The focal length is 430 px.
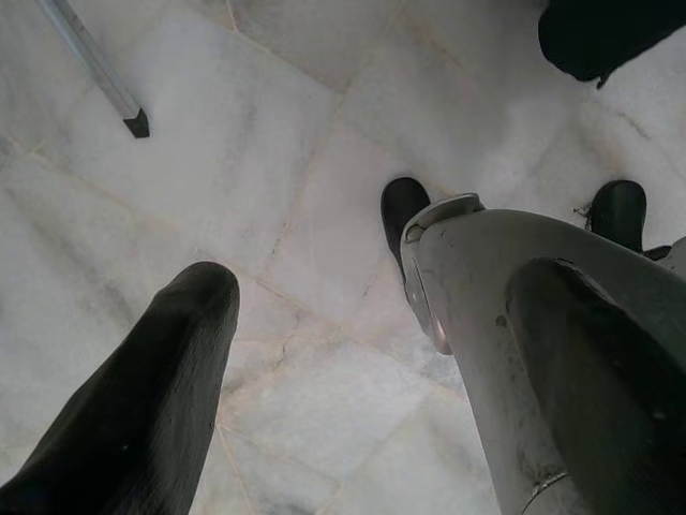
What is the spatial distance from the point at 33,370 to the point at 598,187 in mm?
881

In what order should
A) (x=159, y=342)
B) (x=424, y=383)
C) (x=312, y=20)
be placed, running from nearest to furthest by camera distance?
(x=159, y=342), (x=312, y=20), (x=424, y=383)

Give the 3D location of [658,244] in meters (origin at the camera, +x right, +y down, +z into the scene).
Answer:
(0.425, -0.023, 0.581)

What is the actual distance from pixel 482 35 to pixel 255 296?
0.460m

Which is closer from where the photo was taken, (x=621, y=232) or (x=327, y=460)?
(x=621, y=232)

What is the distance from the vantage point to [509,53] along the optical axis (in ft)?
1.784

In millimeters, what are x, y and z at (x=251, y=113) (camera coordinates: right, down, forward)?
(-125, -196, 568)

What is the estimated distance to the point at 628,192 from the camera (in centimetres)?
55.7

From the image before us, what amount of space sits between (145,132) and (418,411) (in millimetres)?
552

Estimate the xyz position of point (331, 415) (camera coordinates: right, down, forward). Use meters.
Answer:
(-0.021, 0.234, 0.649)

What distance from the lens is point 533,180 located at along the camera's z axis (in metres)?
0.573

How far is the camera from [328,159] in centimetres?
57.7

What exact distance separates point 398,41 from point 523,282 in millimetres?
532

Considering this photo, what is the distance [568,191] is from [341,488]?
21.66 inches

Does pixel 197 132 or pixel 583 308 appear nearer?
pixel 583 308

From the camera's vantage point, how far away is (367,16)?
54.1 cm

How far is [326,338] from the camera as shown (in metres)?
0.627

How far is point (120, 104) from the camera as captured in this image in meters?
0.525

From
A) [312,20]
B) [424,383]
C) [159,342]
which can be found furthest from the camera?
[424,383]

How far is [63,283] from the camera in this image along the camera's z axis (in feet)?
2.088

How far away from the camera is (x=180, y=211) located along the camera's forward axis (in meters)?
0.600

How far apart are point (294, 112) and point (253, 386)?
0.400 m
